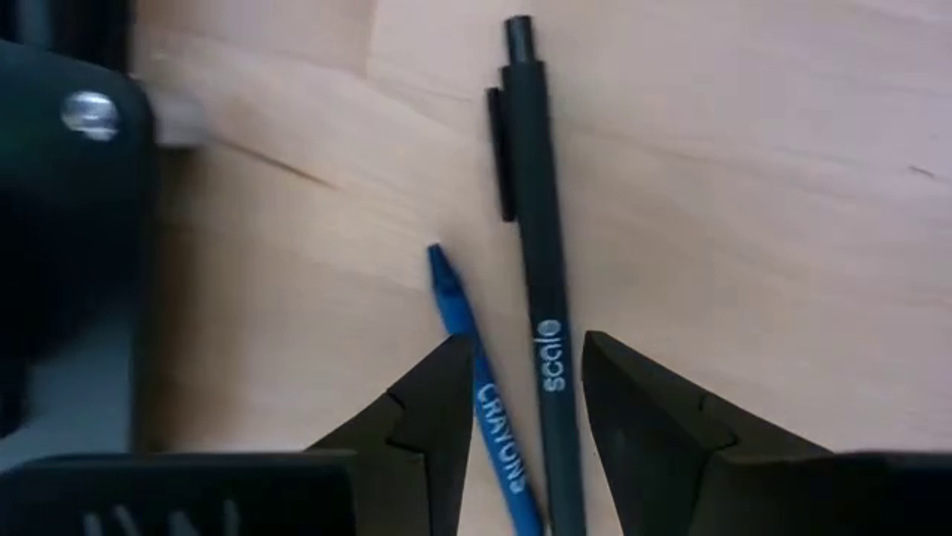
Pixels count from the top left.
Is the black pen near (x=537, y=268) within a radius of 40 mm around the gripper fingertips? True or false?
true
